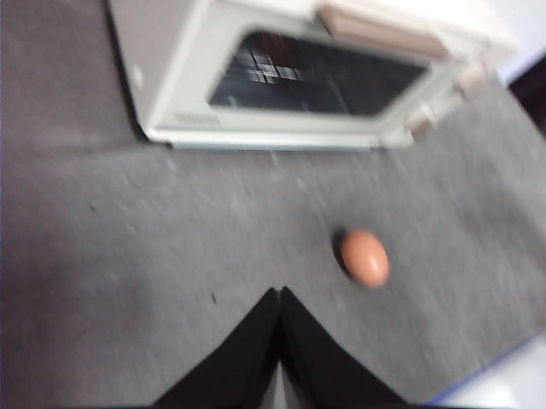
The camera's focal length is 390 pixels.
Q: Which is the shorter reach from the fingertips, the egg at (363, 250) or the beige handle at (347, 25)? Use a full sentence.
A: Comparing the egg at (363, 250) with the beige handle at (347, 25), the fingertips are nearer to the beige handle.
